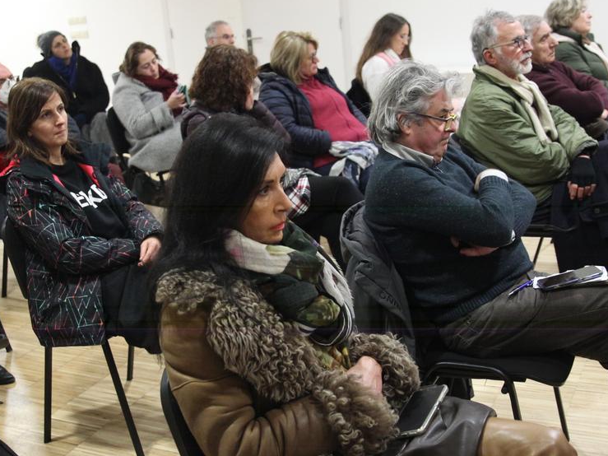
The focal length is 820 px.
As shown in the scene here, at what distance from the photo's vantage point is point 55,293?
2634 millimetres

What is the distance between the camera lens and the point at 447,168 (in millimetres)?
2324

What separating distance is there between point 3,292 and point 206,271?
312cm

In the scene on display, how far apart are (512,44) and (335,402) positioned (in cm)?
212

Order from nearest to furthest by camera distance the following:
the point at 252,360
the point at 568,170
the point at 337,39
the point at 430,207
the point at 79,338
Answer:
the point at 252,360 < the point at 430,207 < the point at 79,338 < the point at 568,170 < the point at 337,39

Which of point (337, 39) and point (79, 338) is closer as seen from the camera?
point (79, 338)

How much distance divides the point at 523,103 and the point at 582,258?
63cm

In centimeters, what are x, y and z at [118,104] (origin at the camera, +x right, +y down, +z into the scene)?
(-103, -68, 451)

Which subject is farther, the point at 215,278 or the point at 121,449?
the point at 121,449

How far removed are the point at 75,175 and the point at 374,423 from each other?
168 centimetres

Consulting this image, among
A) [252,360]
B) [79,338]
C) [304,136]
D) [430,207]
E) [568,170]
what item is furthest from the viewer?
[304,136]

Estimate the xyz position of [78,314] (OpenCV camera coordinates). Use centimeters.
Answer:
(-72, 28, 260)

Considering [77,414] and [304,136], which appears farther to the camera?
[304,136]

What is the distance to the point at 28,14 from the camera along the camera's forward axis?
8.54m

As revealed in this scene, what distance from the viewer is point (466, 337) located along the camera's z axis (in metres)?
2.14

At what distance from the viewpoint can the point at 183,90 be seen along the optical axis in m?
4.56

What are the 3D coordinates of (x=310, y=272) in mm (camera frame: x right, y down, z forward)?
(12, 87, 1626)

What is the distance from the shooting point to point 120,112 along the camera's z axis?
14.7 feet

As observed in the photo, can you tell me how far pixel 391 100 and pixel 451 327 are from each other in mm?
624

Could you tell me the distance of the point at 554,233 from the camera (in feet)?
10.3

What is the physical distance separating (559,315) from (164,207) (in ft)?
3.60

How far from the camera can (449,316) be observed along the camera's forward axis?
7.11ft

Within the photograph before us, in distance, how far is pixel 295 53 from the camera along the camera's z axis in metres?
4.03
